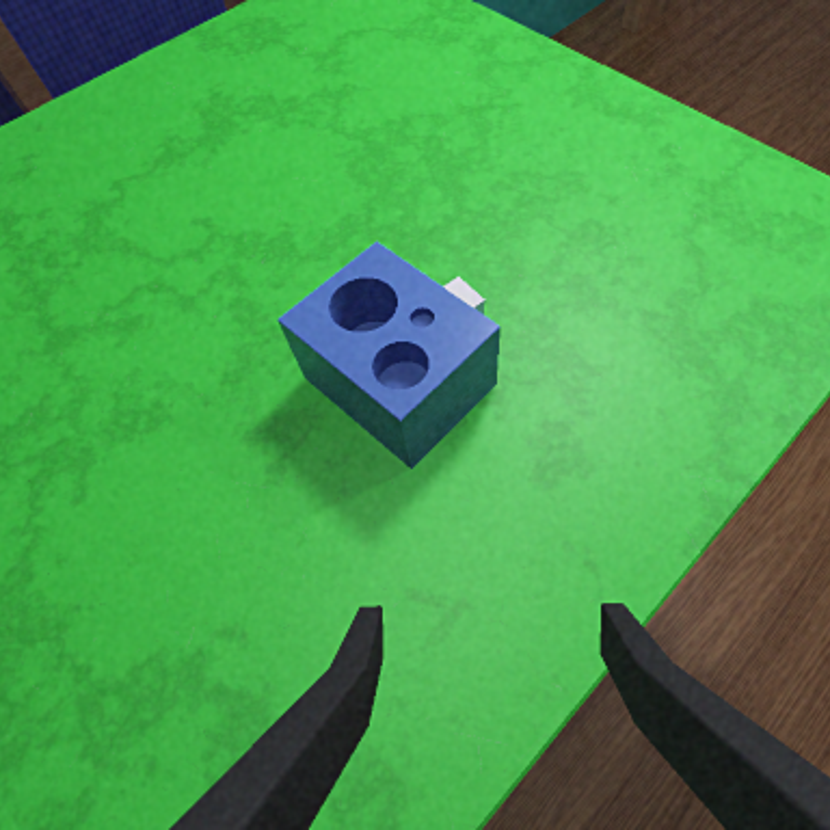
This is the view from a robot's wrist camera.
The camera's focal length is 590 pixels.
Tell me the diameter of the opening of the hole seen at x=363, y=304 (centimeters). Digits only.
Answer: 3.8
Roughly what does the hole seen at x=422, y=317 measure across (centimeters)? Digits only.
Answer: 1.4
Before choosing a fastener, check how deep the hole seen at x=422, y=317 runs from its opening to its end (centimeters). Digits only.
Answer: 0.6
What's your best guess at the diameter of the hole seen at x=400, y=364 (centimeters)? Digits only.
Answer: 3.0
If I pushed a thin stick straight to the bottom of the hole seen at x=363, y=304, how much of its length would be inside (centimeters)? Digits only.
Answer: 4.1
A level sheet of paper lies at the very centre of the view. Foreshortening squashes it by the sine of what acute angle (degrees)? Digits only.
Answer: 61
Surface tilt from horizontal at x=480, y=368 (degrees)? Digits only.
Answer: 90
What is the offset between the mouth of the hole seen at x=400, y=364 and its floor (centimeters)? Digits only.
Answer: 2.0
